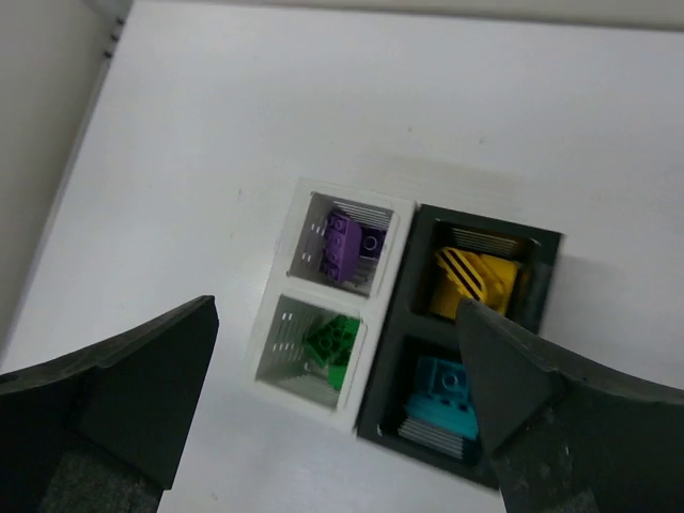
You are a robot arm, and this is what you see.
Depth reading at the purple lego seen at (343, 235), in mm? Leave out the unit.
388

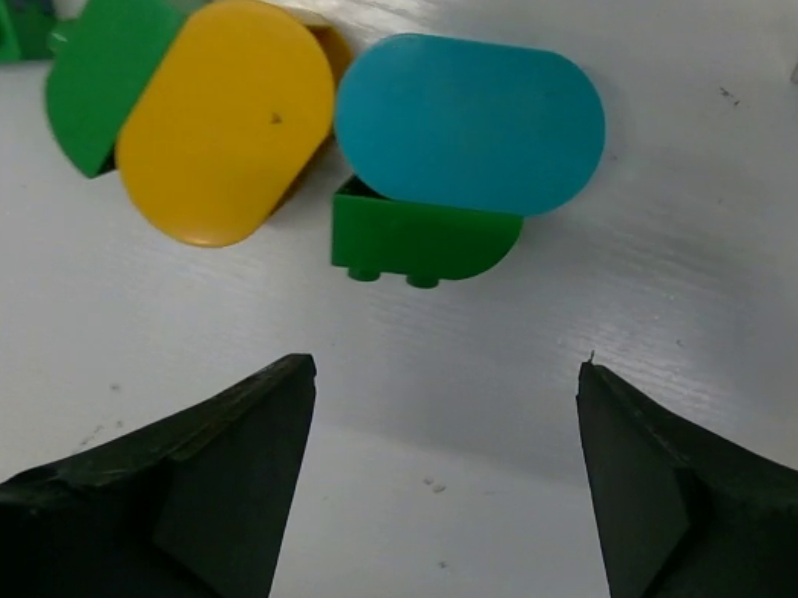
Depth reading at the green brick seen at (17, 19), in mm? Leave out the unit.
146

